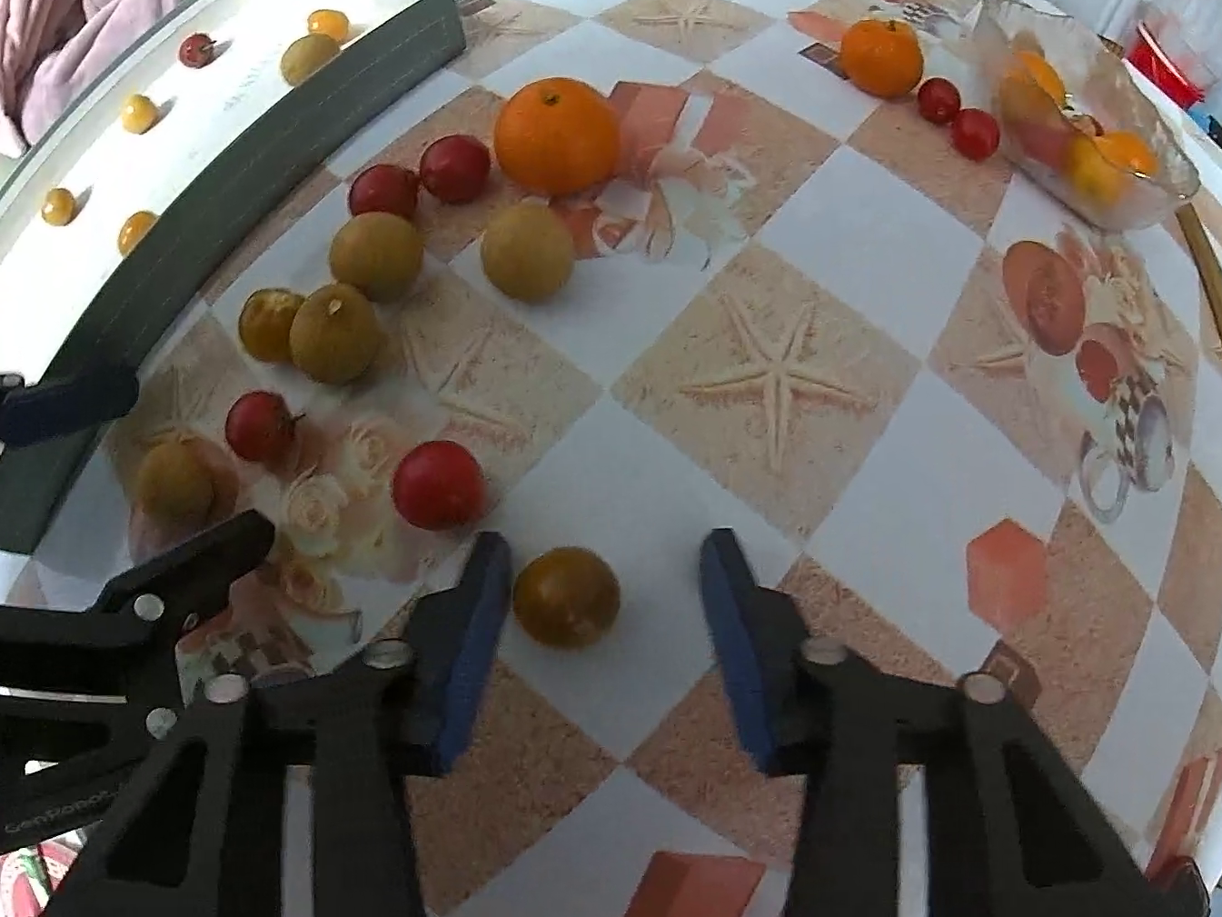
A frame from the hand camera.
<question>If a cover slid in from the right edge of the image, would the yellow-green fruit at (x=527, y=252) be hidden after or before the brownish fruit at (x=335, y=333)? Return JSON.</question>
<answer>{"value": "before"}</answer>
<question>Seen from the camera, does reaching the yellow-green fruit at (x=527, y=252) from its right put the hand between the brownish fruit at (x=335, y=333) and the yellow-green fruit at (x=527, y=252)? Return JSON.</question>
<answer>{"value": "no"}</answer>
